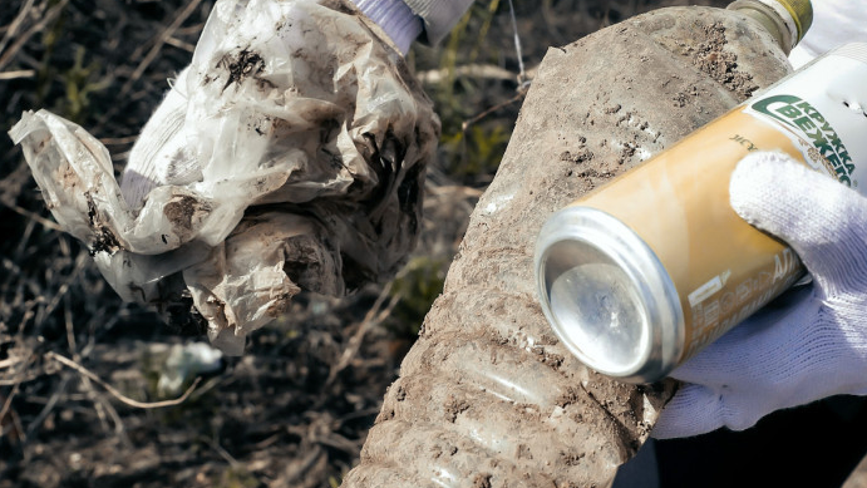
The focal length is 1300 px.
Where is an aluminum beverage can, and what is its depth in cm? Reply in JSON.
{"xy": [689, 227], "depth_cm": 44.9}
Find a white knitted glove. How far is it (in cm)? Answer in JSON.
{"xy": [862, 301], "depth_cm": 49.2}
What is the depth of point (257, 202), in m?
0.587
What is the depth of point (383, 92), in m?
0.593
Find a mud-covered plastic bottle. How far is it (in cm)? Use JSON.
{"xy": [508, 376], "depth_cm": 50.5}
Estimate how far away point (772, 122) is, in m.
0.481
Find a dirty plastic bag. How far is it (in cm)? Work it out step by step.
Pixel: (254, 167)
Opposite edges: (90, 251), (413, 79)
Size in the image = √((413 - 90)² + (251 - 79)²) = 366 px
Actual size ≈ 16.6 cm
Depth = focal length · actual size / size in the image = 1300 · 16.6 / 366 = 59.0 cm
